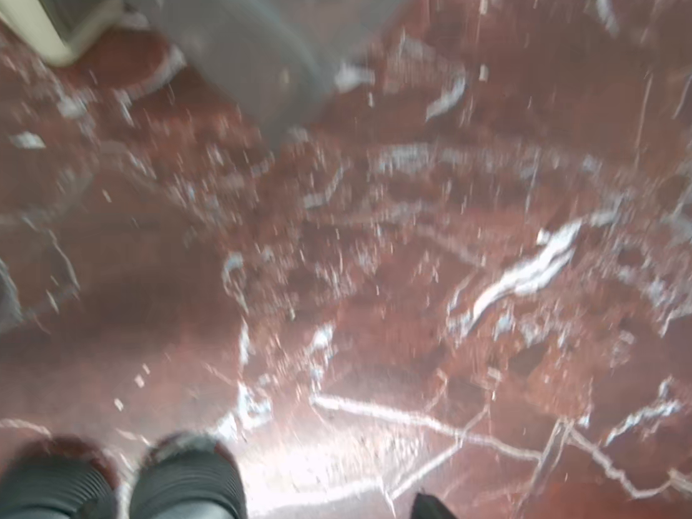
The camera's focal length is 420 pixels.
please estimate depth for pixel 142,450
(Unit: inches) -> It's roughly 7.8 in from the lens.
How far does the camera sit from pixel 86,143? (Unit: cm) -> It's about 20.2 cm away.
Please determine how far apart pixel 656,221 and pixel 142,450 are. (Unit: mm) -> About 342 mm, straight-line.
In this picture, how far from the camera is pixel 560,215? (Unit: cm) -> Somewhere near 29.6 cm.
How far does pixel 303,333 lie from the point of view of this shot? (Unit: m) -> It's about 0.234 m away.
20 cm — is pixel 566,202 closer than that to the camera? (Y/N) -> N
